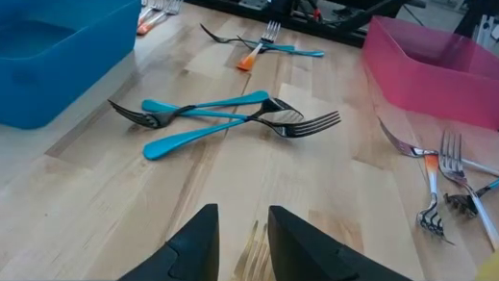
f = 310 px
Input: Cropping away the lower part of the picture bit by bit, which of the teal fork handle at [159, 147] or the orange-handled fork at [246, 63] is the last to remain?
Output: The orange-handled fork.
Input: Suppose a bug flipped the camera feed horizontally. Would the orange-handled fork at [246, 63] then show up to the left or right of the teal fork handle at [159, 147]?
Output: Left.
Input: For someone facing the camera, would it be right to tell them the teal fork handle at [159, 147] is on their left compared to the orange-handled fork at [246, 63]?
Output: No.
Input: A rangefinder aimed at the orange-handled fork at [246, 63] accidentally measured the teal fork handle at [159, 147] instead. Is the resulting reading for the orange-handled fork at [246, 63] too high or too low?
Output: Too low.
